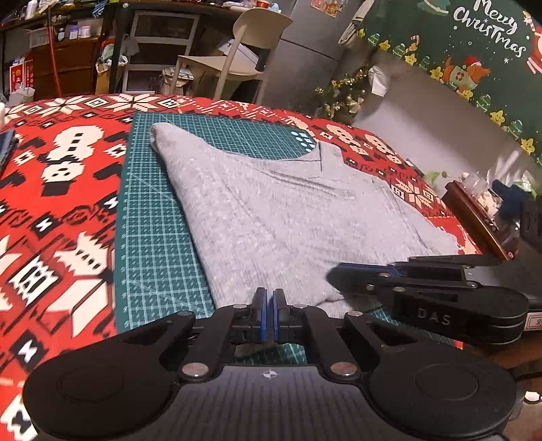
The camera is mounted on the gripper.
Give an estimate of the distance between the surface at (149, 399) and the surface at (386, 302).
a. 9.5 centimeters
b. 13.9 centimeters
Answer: b. 13.9 centimeters
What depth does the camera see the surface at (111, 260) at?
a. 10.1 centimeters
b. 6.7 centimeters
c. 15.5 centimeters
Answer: c. 15.5 centimeters
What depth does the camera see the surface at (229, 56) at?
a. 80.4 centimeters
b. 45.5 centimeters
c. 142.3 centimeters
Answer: a. 80.4 centimeters
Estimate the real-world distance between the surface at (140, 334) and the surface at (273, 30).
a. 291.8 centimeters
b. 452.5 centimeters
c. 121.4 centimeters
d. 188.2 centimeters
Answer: c. 121.4 centimeters
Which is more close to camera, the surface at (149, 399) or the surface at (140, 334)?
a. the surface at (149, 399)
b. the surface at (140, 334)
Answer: a. the surface at (149, 399)
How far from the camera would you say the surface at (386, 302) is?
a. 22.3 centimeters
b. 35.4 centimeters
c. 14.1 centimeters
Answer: c. 14.1 centimeters
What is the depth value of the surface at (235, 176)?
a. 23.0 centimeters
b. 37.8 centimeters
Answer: a. 23.0 centimeters
